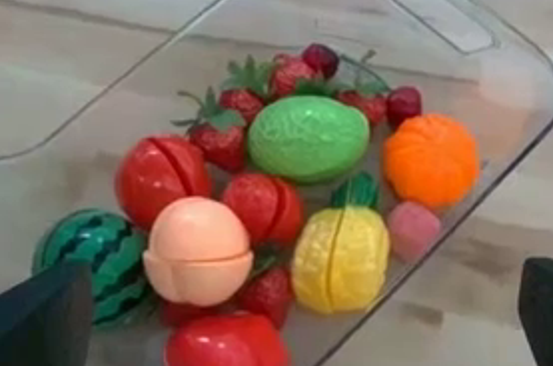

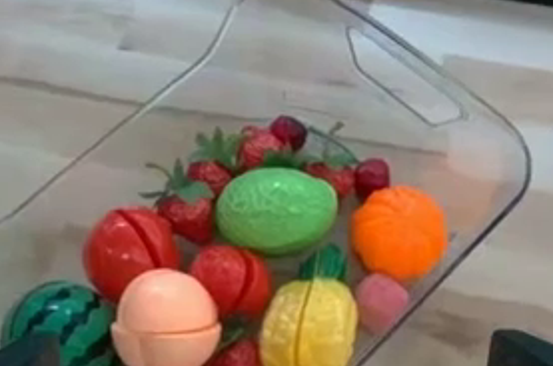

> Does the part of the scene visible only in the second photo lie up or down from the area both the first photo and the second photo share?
up
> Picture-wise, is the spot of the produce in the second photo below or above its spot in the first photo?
below
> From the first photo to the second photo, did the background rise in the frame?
no
